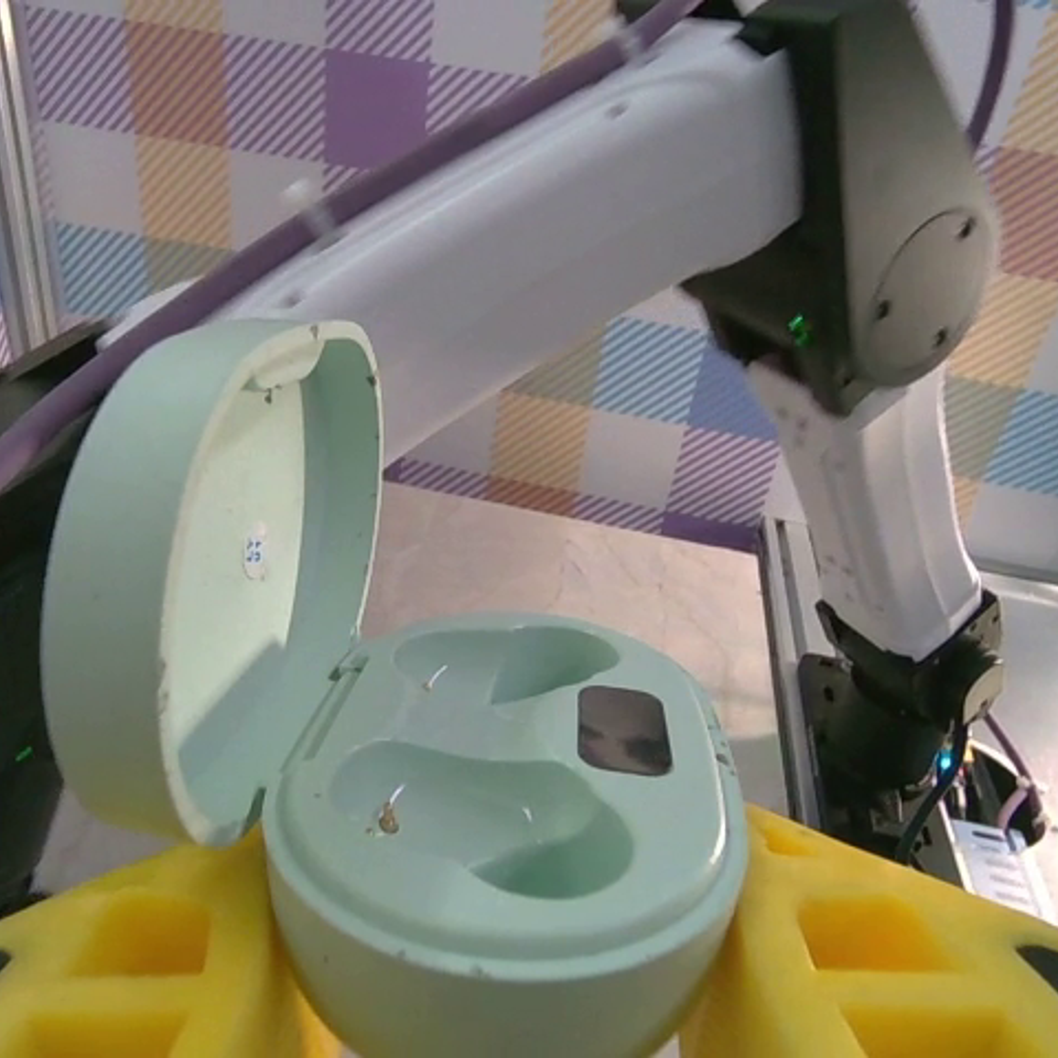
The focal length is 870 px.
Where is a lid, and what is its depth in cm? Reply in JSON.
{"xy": [221, 497], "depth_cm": 8.0}
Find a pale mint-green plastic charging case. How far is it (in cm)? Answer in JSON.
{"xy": [492, 893], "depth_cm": 5.9}
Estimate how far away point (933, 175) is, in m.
0.231
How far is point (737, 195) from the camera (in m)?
0.226
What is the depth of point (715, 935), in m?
0.063
